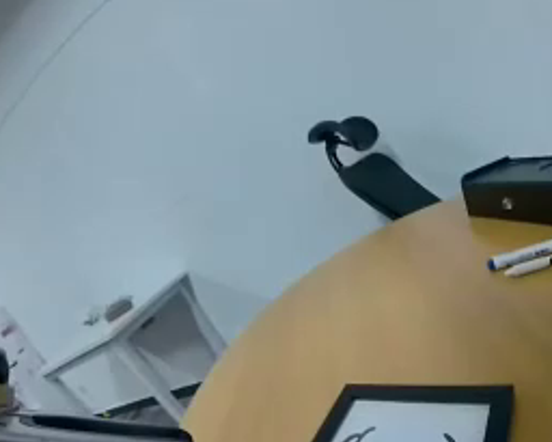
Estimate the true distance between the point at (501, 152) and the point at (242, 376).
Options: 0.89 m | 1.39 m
1.39 m
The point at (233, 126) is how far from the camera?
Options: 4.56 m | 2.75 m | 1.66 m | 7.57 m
1.66 m
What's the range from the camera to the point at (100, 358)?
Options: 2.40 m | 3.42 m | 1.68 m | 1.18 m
2.40 m
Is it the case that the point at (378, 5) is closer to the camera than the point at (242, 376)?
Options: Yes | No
No
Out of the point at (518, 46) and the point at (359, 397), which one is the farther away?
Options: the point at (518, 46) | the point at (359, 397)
the point at (518, 46)
